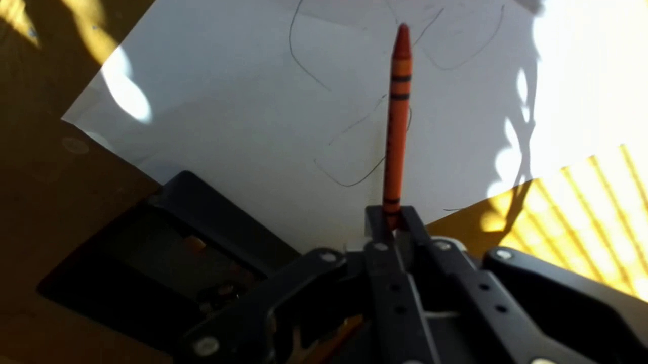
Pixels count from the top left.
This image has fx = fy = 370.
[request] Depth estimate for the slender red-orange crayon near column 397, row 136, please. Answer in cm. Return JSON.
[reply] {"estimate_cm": 14.9}
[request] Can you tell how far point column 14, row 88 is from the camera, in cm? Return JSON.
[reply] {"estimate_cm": 22.6}
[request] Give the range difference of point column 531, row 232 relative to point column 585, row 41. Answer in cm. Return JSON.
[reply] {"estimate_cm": 8.8}
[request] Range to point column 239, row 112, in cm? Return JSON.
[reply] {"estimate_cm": 22.3}
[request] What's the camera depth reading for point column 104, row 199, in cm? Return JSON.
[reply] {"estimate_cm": 28.7}
